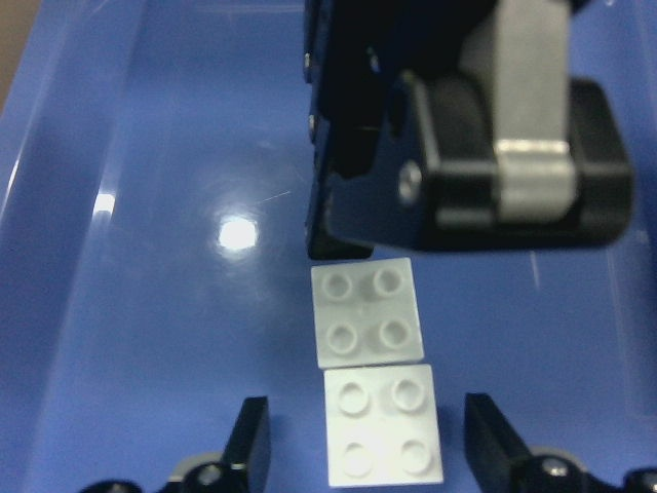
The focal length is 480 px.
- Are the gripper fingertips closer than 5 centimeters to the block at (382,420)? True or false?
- True
